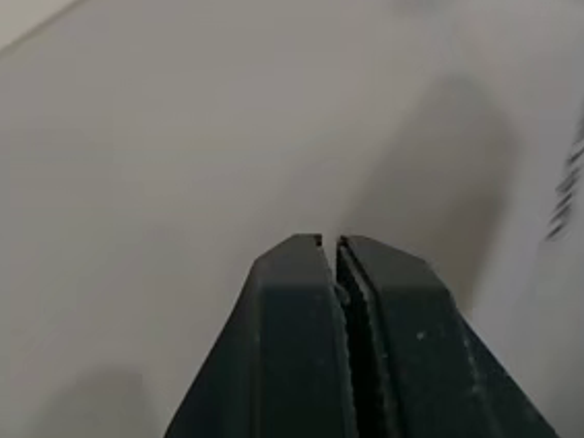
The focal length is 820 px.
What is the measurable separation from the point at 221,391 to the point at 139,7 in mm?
255

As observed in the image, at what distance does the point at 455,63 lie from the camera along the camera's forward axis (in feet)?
0.938

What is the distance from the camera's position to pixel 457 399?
6.5 cm

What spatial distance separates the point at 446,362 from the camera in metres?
0.068

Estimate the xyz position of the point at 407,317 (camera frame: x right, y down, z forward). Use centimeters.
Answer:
(1.0, 0.9, 7.2)

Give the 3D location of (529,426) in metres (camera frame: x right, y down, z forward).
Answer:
(0.019, 0.017, 0.066)

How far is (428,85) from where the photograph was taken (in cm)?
27.4

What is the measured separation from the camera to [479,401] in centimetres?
6.6

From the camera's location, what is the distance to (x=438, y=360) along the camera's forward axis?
68mm

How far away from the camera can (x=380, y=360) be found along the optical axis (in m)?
0.069

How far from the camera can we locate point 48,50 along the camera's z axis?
27.4 centimetres

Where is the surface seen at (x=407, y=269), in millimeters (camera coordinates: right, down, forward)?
(11, 5, 81)

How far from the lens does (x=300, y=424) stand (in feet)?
0.201
